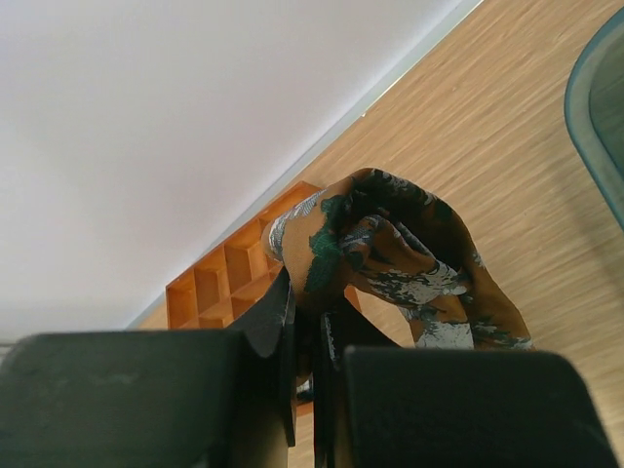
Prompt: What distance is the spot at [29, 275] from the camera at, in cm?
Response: About 62.3 centimetres from the camera.

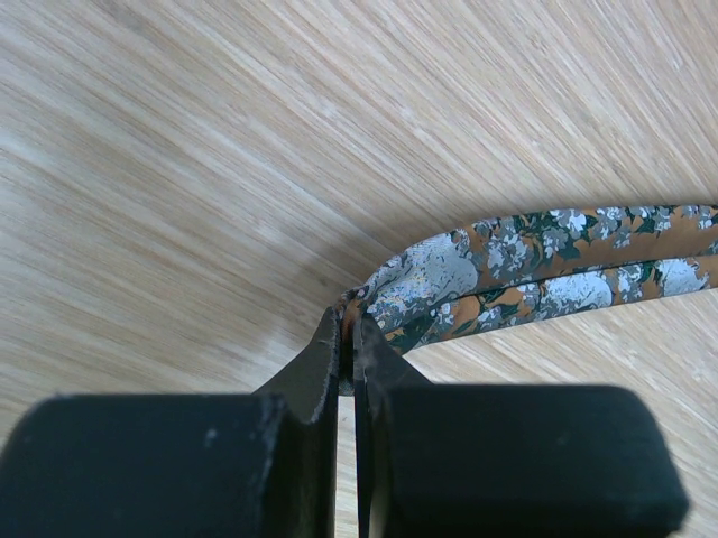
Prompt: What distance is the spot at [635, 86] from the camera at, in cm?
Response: About 22.7 centimetres from the camera.

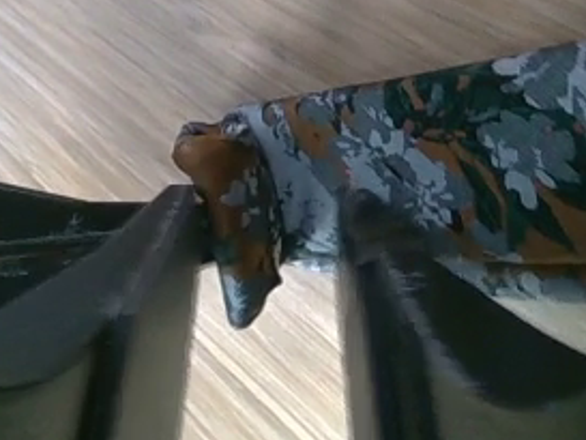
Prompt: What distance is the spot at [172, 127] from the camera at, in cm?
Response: About 20.7 centimetres from the camera.

